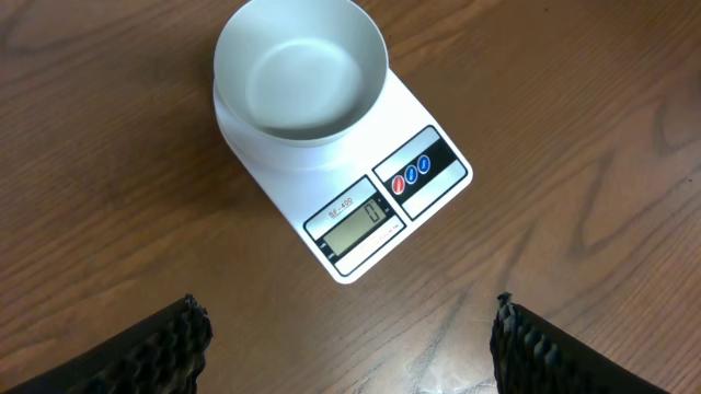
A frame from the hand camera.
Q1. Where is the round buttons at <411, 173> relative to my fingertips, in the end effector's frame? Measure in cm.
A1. Right by 4.9 cm / down by 4.3 cm / forward by 21.0 cm

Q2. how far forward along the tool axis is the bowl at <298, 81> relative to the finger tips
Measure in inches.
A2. 9.0 in

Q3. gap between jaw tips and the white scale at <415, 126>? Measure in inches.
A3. 9.4 in

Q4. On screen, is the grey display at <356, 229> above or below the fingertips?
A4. Above

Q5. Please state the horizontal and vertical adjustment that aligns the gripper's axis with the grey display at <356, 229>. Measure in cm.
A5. Right by 0.3 cm / down by 7.9 cm

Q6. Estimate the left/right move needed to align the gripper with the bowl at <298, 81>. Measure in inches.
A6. Left by 1.7 in

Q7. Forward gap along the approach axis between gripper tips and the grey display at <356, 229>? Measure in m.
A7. 0.179 m

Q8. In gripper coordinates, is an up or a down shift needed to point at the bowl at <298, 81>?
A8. Up

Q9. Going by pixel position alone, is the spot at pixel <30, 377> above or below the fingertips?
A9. Below

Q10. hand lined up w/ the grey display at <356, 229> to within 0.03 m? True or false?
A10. False

